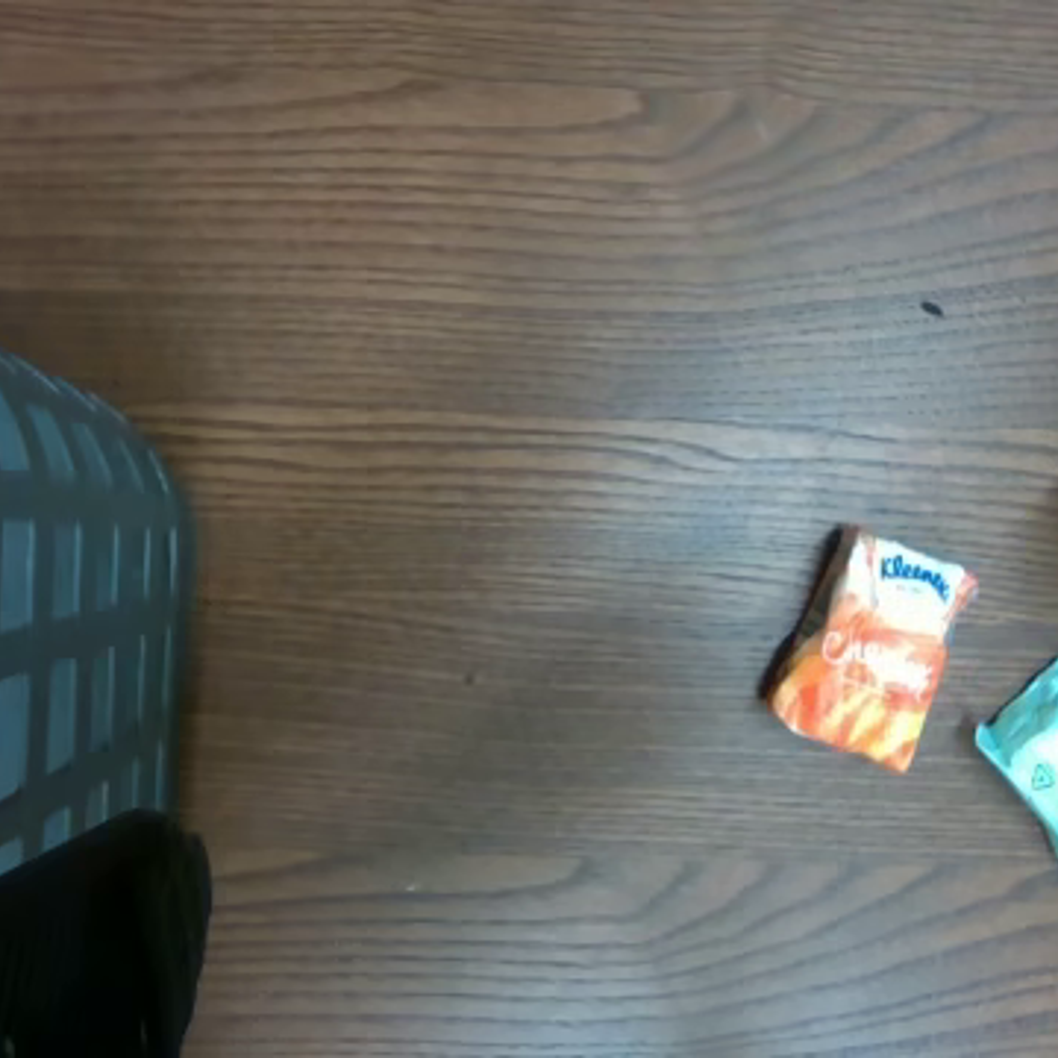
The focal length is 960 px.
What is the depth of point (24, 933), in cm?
7.3
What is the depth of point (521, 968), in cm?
35.5
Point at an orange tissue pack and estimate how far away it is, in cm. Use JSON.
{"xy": [862, 671], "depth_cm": 32.7}
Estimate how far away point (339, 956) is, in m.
0.352
